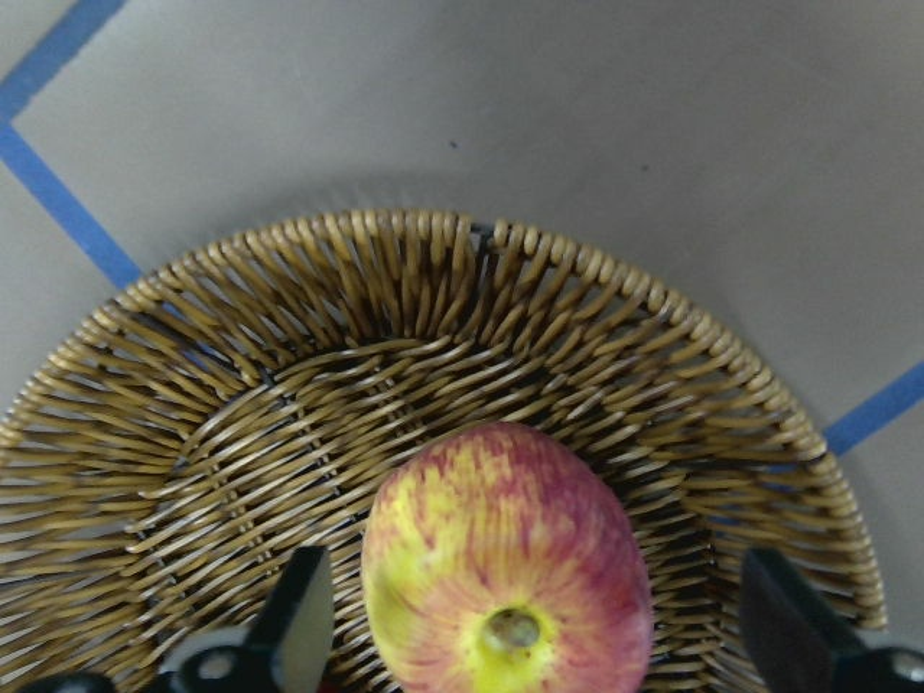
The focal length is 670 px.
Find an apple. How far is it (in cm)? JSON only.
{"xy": [506, 576], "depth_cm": 13.0}
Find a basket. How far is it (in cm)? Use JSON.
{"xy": [220, 422], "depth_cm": 17.8}
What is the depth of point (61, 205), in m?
0.177
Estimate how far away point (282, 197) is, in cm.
17.5
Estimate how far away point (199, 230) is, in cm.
17.7
